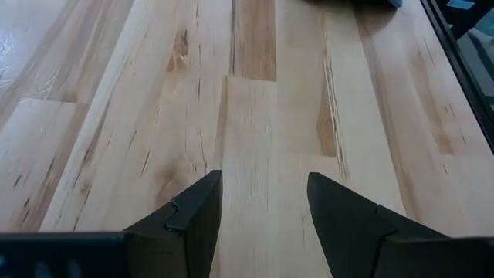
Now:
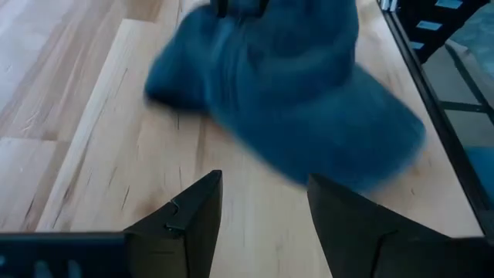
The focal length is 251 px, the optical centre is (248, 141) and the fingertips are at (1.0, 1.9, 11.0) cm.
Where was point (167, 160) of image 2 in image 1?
[187, 124]
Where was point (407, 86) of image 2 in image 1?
[440, 64]
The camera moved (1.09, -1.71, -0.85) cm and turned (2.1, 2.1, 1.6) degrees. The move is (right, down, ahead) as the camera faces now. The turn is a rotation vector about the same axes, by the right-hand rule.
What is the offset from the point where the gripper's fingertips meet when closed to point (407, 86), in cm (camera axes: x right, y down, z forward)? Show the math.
In image 1: (440, 64)
Lens distortion: small
Corrected for the turn = (440, 64) rotated by (-2.1, -2.1, -1.6) degrees = (422, 71)
Parallax in x = 422 − 407 = 15 px
Pixels from centre = 422 − 248 = 174 px
Depth = (focal length × move right − pixels from centre × move ahead) / parallax = (251 × 1.09 − 174 × (-0.85)) / 15 = (273.59 − (-147.9)) / 15 = 421.49 / 15 = 28.1 cm
Right of the camera = (x − centre x) × depth / focal length = (407 − 248) × 28.1 / 251 = 17.8 cm
Down from the camera = (y − centre y) × depth / focal length = (86 − 141) × 28.1 / 251 = -6.2 cm
Offset = (right, down, depth) − fingertips = (17.8, -6.2, 28.1) − (1.0, 1.9, 11.0) = (16.8, -8.1, 17.1) cm
If I closed now, would that point be between the fingertips? no
